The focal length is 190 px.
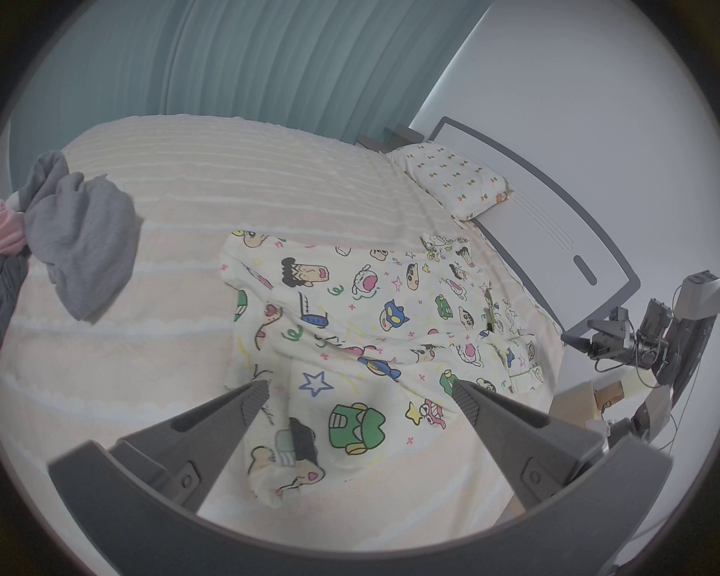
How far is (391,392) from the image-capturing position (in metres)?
0.17

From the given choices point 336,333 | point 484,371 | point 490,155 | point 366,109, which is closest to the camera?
point 336,333

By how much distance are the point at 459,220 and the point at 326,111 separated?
110.7 cm

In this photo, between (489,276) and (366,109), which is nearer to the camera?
(489,276)

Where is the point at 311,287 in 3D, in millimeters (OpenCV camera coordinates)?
(-58, -1, 236)

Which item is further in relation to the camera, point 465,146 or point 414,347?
point 465,146

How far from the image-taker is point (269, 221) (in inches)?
11.12

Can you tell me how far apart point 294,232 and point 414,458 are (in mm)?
330

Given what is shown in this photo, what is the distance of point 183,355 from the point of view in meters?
0.13

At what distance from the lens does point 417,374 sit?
0.19 meters

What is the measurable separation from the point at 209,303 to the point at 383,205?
47.1 cm

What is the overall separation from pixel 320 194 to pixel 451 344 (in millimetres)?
390

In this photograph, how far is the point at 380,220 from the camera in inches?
17.09

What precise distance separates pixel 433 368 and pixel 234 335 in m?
0.21

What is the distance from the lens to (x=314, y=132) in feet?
3.57

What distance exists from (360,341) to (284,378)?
0.08 m

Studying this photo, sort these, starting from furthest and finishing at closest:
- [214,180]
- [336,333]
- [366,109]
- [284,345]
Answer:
[366,109], [214,180], [336,333], [284,345]

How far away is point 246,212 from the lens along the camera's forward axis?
27.4 cm

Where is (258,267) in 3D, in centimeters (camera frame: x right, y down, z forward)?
(-11.9, -2.4, 21.6)

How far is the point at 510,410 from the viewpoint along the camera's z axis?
51mm

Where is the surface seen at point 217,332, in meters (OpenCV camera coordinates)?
(-0.133, 0.042, 0.156)

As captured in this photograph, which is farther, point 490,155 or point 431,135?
point 431,135

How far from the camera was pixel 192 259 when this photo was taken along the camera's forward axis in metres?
0.19
